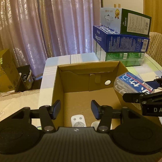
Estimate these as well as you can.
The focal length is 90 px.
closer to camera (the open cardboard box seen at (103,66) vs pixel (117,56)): the open cardboard box seen at (103,66)
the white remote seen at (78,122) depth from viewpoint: 26.1 cm
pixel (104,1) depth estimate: 90.7 cm
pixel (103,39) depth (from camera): 39.6 cm
